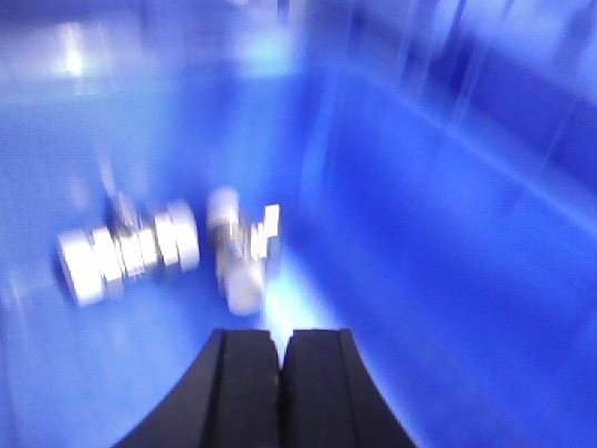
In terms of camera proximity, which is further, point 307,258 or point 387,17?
point 387,17

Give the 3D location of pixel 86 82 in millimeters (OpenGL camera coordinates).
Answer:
(-136, 91, -346)

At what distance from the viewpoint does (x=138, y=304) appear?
0.397 m

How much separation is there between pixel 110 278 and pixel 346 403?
0.337m

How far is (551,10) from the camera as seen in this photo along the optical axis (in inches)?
23.68

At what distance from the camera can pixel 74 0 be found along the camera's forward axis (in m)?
0.670

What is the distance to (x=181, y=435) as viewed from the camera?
7.6cm

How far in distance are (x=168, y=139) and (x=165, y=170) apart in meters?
0.026

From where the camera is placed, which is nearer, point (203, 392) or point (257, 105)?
point (203, 392)

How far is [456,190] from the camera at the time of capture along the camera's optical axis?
359mm

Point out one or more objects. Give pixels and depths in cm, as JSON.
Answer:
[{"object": "box wall", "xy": [462, 246], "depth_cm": 36.7}]

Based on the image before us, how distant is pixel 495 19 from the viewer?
1.833 feet

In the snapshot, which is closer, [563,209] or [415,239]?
[563,209]

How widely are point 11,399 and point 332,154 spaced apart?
0.294m

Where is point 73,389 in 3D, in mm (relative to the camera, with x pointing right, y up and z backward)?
(-141, -104, -342)

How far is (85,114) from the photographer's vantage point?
0.349m

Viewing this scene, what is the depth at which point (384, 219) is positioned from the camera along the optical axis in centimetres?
42.9

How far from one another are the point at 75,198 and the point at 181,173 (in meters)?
0.080
